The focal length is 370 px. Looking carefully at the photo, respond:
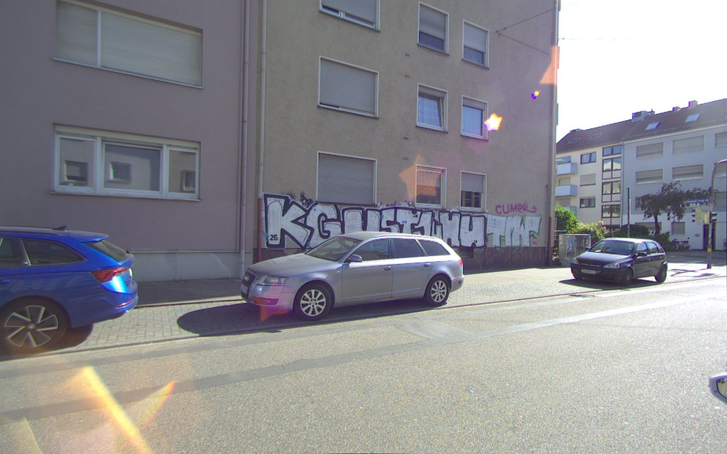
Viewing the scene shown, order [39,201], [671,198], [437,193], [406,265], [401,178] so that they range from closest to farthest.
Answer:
[406,265]
[39,201]
[401,178]
[437,193]
[671,198]

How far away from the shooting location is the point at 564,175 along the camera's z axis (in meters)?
50.5

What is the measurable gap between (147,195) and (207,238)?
168cm

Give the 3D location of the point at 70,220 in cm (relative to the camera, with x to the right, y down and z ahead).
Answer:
(-650, -21, 818)

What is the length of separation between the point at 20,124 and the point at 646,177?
51993mm

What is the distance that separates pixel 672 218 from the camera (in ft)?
131

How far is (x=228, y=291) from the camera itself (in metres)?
8.07

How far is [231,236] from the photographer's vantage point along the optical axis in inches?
390

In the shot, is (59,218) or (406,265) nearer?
(406,265)

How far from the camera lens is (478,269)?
13.5 meters

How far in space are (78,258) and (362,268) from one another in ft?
13.9

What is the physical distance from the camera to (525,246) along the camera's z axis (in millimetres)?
16214

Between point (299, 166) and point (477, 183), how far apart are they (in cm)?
742

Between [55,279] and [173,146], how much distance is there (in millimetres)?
5490

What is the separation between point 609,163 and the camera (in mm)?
47906

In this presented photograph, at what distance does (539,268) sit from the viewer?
14.7 m

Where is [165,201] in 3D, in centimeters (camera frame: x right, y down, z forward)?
(-489, -67, 909)

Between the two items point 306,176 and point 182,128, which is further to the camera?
point 306,176

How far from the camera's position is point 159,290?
307 inches

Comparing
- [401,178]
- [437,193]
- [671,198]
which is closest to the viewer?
[401,178]

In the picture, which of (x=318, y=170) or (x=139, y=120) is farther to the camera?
(x=318, y=170)

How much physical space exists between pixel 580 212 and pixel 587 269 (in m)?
42.2

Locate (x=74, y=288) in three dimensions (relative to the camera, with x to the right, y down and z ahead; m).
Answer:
(-3.73, 0.73, 4.77)
